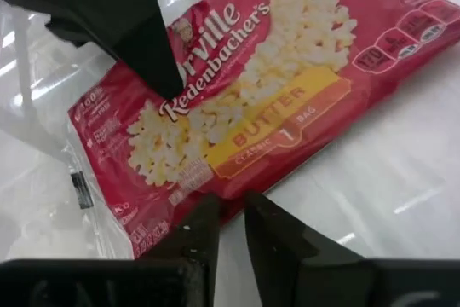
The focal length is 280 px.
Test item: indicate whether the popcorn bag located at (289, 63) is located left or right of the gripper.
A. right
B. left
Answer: A
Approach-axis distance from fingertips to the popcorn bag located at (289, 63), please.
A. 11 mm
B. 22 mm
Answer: B
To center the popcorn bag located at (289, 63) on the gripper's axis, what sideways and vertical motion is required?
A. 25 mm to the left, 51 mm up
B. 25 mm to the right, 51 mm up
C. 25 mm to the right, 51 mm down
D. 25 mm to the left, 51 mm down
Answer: B
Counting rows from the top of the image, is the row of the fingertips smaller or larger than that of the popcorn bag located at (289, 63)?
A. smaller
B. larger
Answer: B
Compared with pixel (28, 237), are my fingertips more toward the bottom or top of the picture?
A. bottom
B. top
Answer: B
